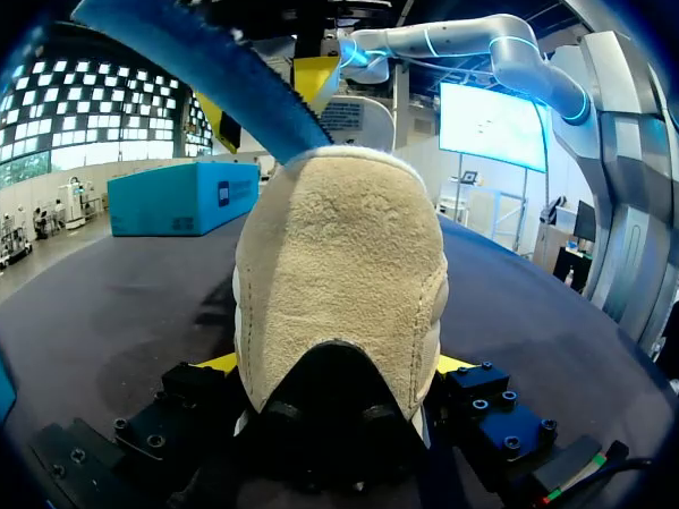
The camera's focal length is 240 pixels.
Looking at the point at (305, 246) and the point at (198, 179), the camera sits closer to the point at (305, 246).
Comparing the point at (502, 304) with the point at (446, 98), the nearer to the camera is the point at (502, 304).
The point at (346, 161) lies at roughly 7.3 centimeters from the camera.
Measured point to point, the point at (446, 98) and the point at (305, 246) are 219.2 centimeters apart.
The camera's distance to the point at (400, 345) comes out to 7.2 centimeters.
